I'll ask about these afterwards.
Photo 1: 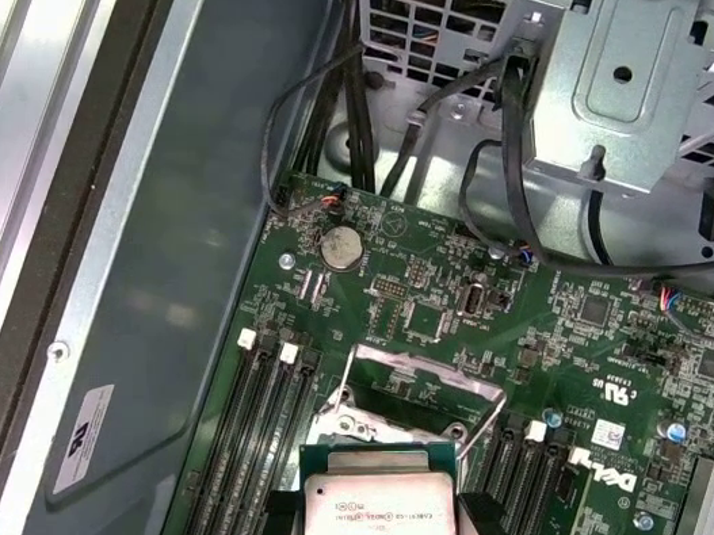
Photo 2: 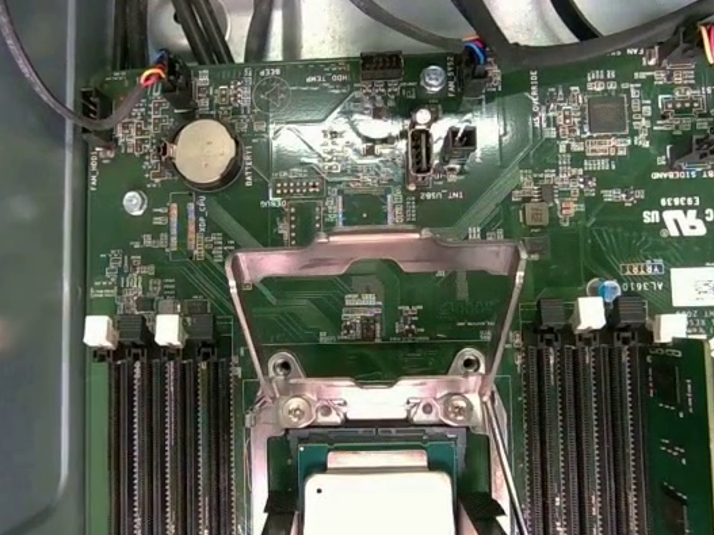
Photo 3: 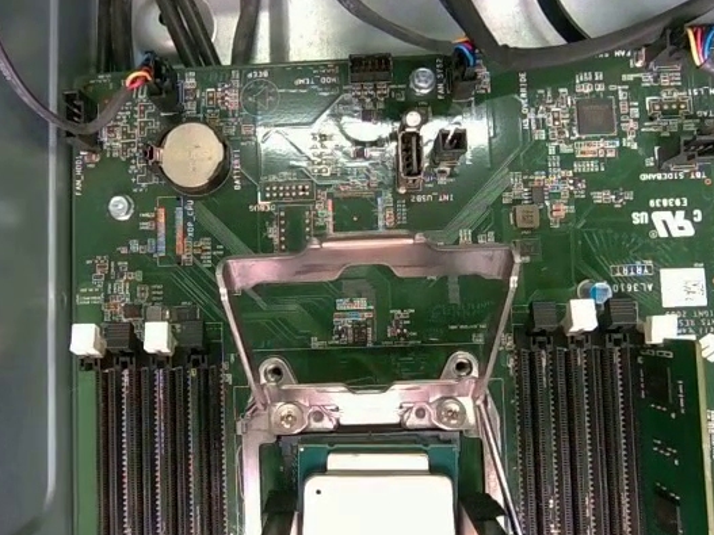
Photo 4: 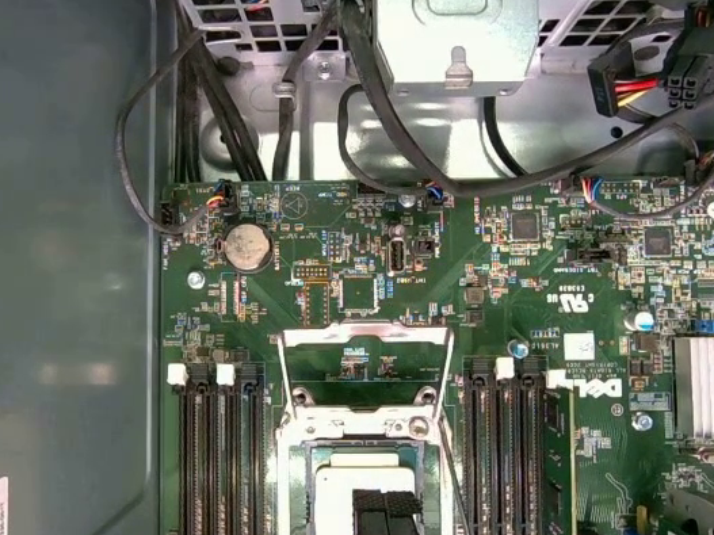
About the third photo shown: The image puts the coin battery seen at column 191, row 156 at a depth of 161 mm.
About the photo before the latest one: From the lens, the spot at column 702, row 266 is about 161 mm away.
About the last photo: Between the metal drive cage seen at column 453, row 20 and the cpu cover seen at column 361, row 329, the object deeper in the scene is the cpu cover.
